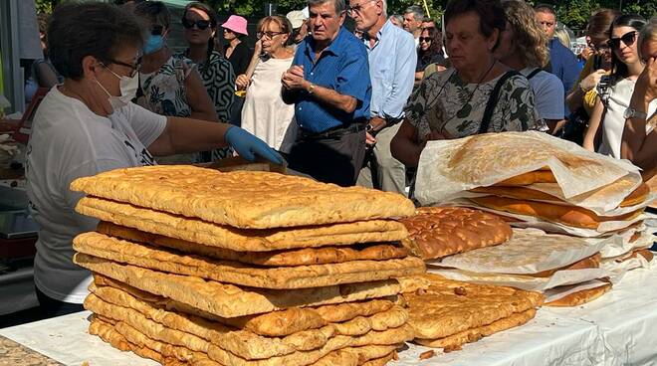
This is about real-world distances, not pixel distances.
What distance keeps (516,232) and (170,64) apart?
3048 millimetres

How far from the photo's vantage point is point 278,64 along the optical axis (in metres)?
7.32

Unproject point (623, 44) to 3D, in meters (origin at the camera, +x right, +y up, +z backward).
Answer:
(1.80, 0.85, -5.18)

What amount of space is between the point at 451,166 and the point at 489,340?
35.9 inches

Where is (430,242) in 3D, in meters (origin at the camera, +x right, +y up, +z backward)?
(0.29, -0.17, -2.43)

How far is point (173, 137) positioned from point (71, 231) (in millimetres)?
725

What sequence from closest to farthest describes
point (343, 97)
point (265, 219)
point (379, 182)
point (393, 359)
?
point (265, 219) < point (393, 359) < point (343, 97) < point (379, 182)

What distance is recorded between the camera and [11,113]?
21.4 ft

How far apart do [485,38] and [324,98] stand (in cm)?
209

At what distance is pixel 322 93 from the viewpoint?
556cm

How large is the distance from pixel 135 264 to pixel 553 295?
123 cm

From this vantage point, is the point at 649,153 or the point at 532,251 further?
the point at 649,153

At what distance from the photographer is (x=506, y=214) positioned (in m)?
2.79

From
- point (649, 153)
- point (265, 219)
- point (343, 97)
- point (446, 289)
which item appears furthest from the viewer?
point (343, 97)

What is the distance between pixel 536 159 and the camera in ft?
8.64

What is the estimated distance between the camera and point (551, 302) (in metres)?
2.41

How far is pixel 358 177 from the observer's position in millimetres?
6883

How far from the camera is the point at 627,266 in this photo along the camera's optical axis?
2.75 meters

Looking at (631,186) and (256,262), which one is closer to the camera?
(256,262)

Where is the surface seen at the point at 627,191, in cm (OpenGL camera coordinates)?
(96, -3, -271)

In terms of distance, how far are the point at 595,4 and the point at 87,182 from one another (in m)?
36.1

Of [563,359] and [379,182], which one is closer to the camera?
[563,359]

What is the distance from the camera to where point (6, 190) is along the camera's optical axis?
4.22 m
